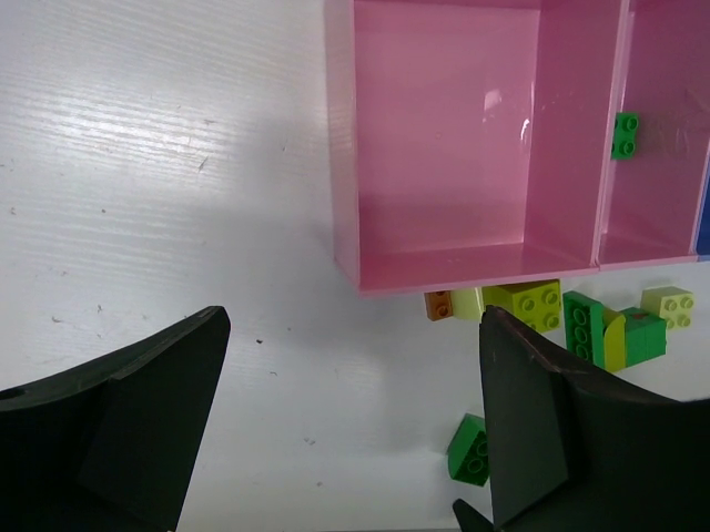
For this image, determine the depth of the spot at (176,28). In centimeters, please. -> Approx. 24.4 cm.
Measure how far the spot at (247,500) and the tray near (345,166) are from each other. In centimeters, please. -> Approx. 26.1 cm.
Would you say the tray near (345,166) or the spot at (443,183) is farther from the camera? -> The spot at (443,183).
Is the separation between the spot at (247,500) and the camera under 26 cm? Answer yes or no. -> No.
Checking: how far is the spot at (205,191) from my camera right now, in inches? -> Approx. 10.6 in.
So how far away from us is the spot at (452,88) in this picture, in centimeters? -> Approx. 28.5 cm.
